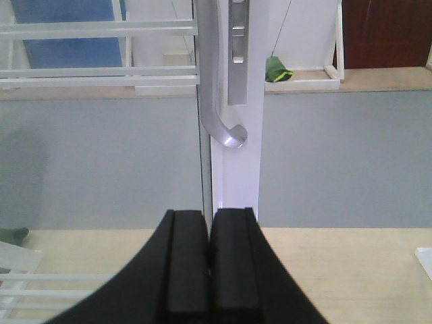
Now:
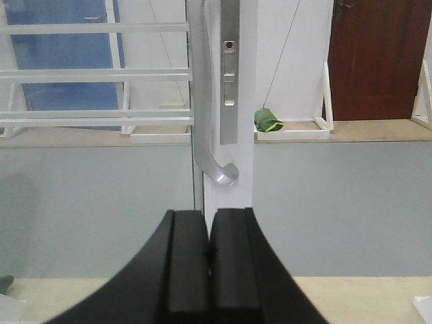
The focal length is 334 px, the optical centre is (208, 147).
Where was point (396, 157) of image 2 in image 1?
[407, 107]
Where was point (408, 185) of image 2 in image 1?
[416, 136]
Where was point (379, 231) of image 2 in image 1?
[383, 182]
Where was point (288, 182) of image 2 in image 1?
[295, 134]
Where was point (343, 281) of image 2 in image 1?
[345, 230]
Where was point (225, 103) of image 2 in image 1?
[234, 60]
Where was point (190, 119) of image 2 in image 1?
[196, 78]
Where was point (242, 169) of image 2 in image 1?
[251, 130]
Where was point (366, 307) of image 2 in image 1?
[366, 254]
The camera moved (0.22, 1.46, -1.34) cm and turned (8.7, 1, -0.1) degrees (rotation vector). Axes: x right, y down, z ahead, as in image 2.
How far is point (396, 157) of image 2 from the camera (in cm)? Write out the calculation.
In image 1: (407, 107)
Lens distortion: small
With the camera's turn undone = (407, 107) rotated by (-8.7, -1, 0.1) degrees = (398, 158)
Shift in x = 398 − 396 = 2 px, too small to triangulate
Depth ≈ 243.0 cm
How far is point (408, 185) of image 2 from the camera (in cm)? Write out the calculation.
In image 1: (416, 136)
Lens distortion: small
With the camera's turn undone = (416, 136) rotated by (-8.7, -1, 0.1) degrees = (409, 187)
Shift in y = 187 − 185 = 2 px, too small to triangulate
Depth ≈ 203.6 cm
